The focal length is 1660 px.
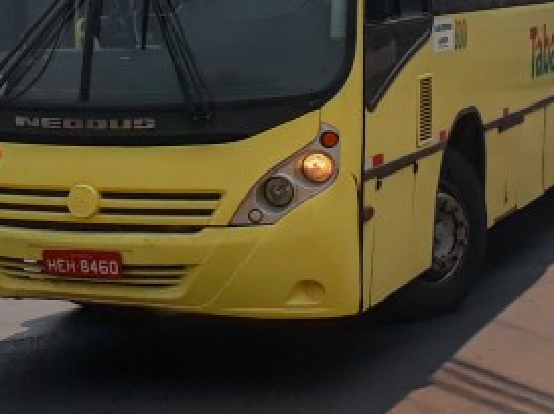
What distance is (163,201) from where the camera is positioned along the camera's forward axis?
7315 millimetres

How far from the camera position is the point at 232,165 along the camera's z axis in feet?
23.8

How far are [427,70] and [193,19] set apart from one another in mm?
1560

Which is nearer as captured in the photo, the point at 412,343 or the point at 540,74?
the point at 412,343

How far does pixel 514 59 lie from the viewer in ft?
34.1

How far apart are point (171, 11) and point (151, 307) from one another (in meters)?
1.34

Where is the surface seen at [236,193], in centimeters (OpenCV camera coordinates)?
(-18, -6, 726)

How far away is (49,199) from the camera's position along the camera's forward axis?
24.5 ft

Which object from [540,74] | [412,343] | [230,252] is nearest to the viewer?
[230,252]

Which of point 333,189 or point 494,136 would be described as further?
point 494,136

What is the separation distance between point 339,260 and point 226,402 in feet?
2.86

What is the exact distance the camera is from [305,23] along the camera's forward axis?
24.5 ft

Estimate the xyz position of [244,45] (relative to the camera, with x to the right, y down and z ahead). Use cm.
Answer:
(-15, -72, 742)

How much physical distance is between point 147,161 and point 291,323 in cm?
218

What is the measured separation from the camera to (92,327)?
30.6ft

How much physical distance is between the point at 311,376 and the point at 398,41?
1.67m

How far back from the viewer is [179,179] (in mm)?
7276

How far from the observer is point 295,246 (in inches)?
286

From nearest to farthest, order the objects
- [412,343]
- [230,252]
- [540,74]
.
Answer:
[230,252], [412,343], [540,74]

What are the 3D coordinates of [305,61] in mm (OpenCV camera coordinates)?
(127, -647, 7392)

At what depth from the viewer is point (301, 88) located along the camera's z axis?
7.32 m

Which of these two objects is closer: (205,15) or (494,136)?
(205,15)

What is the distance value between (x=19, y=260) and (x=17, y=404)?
661 millimetres
